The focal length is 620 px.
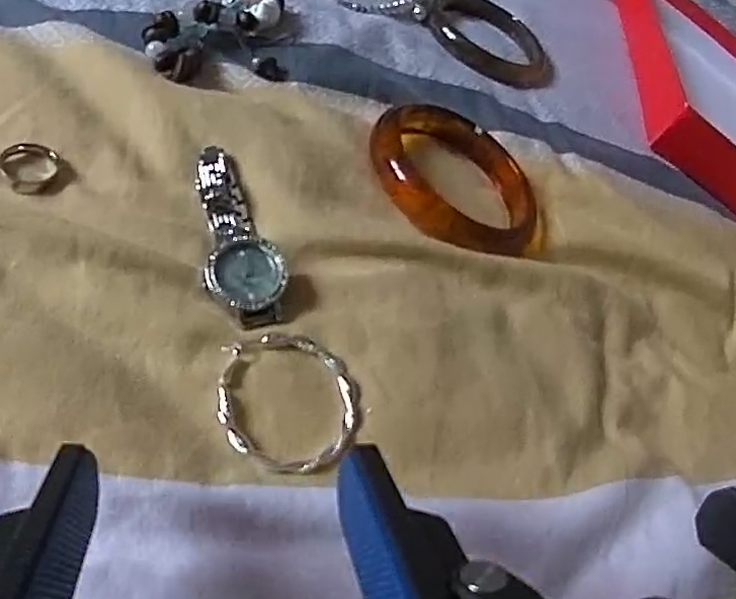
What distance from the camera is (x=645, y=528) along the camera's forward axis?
193mm

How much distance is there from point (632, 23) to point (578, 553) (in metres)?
0.375

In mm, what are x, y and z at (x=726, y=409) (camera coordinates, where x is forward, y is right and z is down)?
(250, 169, 49)

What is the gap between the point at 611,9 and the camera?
0.430 m

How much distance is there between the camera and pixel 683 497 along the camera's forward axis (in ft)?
0.684

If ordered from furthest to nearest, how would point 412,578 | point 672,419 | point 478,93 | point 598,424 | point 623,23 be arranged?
point 623,23
point 478,93
point 672,419
point 598,424
point 412,578

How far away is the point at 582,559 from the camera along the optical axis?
0.177 meters

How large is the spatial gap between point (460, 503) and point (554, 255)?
0.390 ft

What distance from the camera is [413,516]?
95 millimetres

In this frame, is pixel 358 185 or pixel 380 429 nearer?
pixel 380 429

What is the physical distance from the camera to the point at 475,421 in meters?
0.188

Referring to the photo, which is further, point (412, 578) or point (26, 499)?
point (26, 499)

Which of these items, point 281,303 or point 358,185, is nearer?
point 281,303

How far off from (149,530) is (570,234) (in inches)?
8.05

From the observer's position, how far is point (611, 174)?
30.2 cm

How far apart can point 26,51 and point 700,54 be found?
519 mm

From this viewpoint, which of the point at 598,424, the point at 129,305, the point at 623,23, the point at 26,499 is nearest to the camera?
the point at 26,499

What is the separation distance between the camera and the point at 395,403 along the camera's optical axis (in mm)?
179

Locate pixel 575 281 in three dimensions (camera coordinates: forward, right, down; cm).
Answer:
(24.2, 8.5, -0.7)

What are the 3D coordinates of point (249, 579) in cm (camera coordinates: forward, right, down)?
(13.4, -2.5, 6.6)

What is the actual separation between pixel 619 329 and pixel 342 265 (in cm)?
12.3

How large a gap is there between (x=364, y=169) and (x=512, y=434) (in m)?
0.105

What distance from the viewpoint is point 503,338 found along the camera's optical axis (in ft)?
0.686
